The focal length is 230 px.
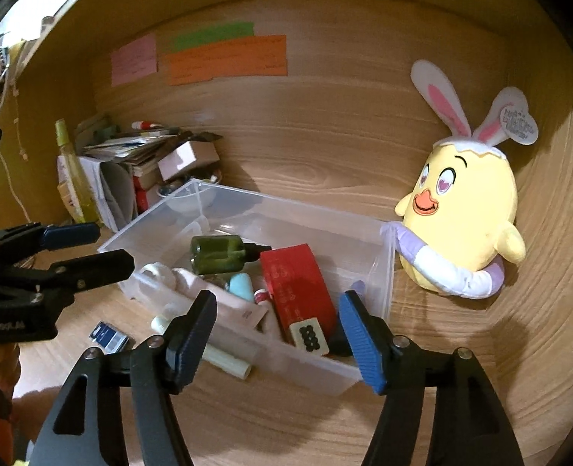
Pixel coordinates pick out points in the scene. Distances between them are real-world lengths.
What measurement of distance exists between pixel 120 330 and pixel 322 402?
214 millimetres

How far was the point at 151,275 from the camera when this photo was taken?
0.203 meters

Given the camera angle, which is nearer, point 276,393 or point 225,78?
point 276,393

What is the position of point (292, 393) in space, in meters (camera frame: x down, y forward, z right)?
(0.131, 0.159, 0.007)

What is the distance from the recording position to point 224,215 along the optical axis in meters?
0.305

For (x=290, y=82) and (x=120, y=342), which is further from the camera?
(x=290, y=82)

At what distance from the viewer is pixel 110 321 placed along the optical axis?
19.5 centimetres

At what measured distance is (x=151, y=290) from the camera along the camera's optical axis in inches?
6.48

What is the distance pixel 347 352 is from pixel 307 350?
3.6 centimetres

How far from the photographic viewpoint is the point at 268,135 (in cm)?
33.1

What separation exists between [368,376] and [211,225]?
302mm

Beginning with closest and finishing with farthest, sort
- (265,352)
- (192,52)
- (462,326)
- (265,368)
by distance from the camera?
(265,352) → (265,368) → (462,326) → (192,52)

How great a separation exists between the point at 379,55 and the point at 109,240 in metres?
0.383

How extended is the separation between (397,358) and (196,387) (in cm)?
17.0

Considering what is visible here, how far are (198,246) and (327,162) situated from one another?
219 mm

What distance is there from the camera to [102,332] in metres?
0.174

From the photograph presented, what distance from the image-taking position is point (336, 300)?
23.6cm

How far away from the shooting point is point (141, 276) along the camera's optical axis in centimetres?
15.9

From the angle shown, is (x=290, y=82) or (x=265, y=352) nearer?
(x=265, y=352)

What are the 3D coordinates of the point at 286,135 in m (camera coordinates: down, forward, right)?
(-0.144, 0.324, 0.001)

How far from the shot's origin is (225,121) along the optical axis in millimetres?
333

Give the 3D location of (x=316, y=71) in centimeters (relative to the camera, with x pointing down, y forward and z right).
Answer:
(-21.5, 25.7, 4.2)

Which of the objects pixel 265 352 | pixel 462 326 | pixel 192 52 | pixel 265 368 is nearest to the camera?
pixel 265 352
